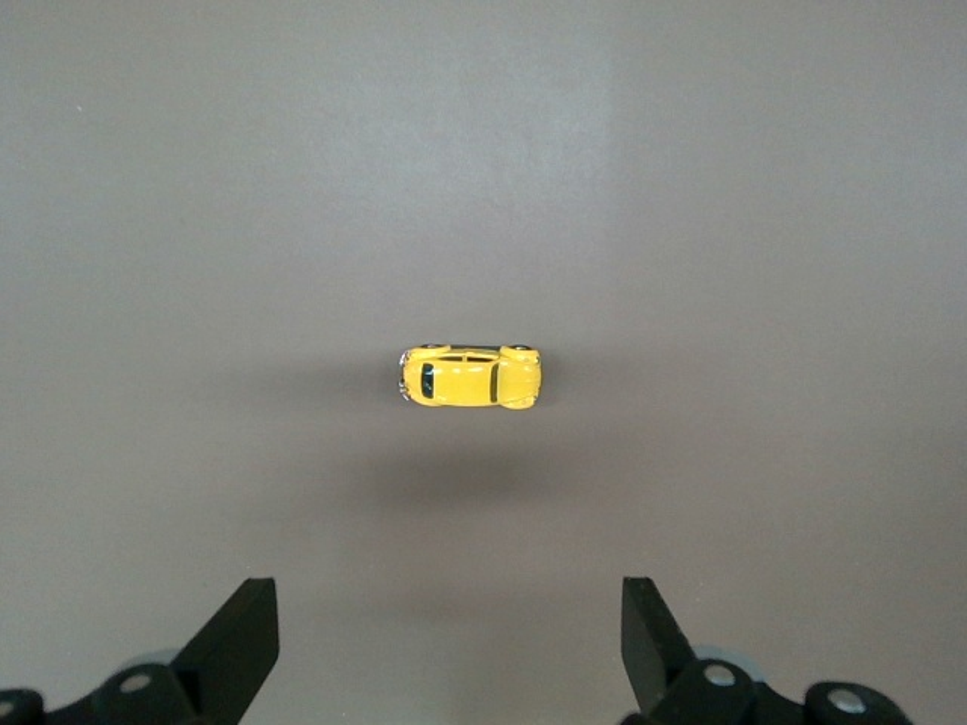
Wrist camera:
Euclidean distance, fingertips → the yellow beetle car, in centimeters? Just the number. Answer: 27.4
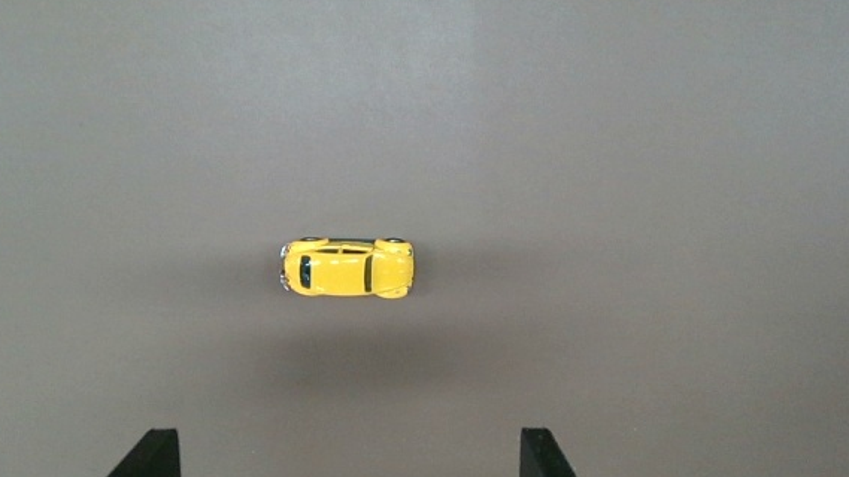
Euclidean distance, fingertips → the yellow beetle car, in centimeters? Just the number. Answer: 29.5
